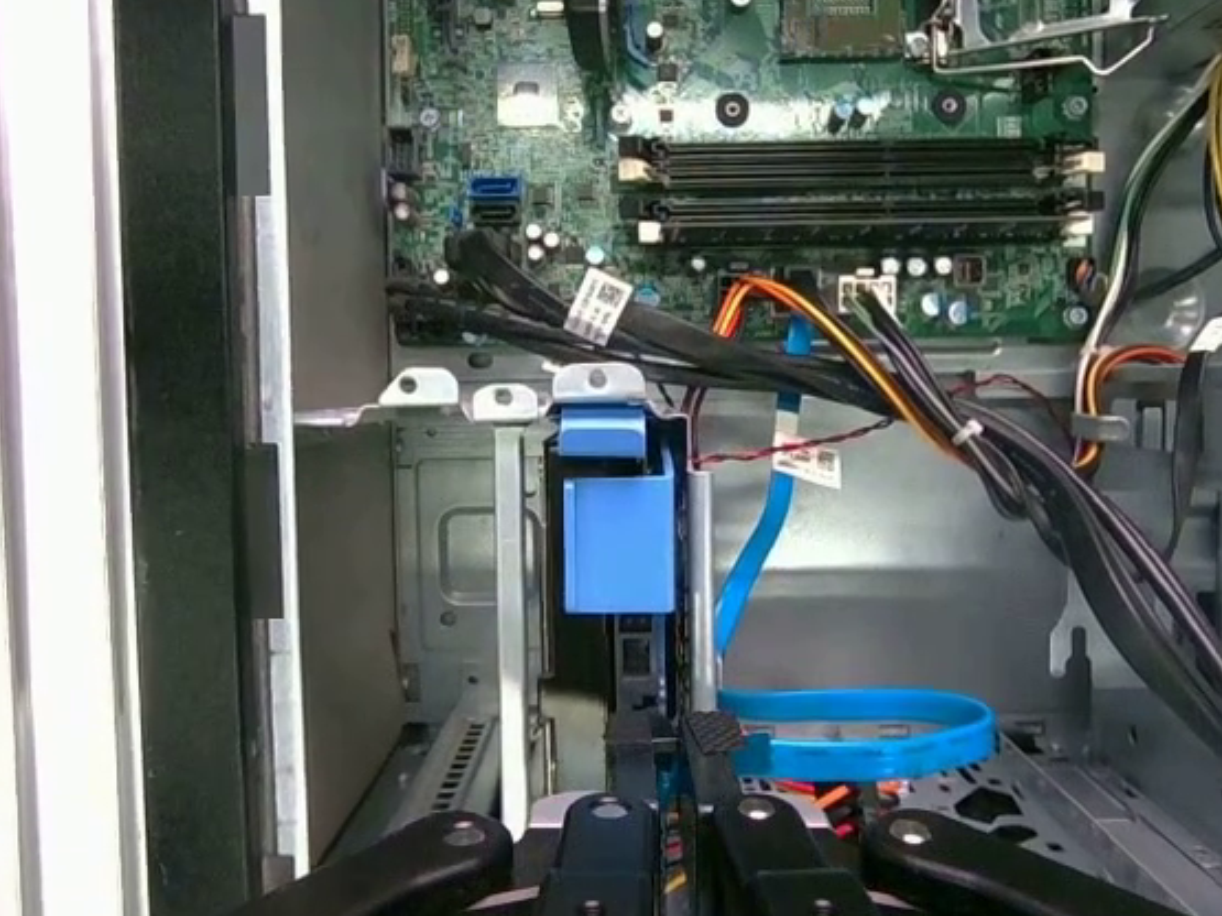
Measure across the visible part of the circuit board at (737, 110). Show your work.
Actual span ≈ 24.2 cm
Edges: (388, 110), (1093, 110)
Apparent span = 1093 − 388 = 705 px
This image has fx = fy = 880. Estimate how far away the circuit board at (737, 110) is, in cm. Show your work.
Depth = focal length × actual span / apparent span = 880 × 24.2 / 705 = 30.2 cm
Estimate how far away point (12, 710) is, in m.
0.334
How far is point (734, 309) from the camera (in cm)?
26.7
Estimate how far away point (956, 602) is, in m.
0.323
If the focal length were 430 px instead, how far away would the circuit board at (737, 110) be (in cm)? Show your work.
Depth = focal length × actual span / apparent span = 430 × 24.2 / 705 = 14.8 cm
